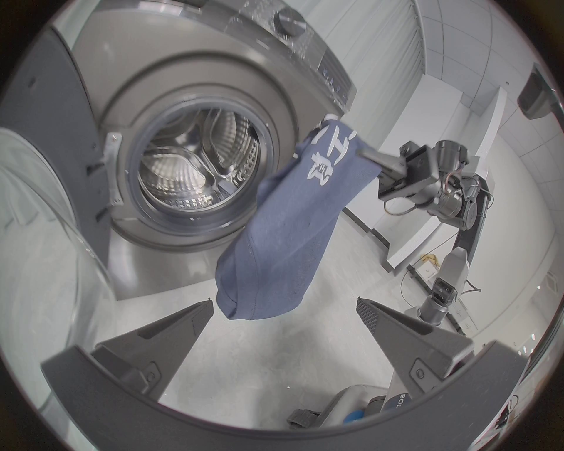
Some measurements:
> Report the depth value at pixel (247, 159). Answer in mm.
607 millimeters
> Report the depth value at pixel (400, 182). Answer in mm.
177 millimeters
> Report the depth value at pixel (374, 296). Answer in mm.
1094 millimeters
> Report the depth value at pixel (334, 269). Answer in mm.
1096 millimeters
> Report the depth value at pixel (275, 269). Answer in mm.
157 millimeters
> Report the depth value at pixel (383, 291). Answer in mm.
1226 millimeters
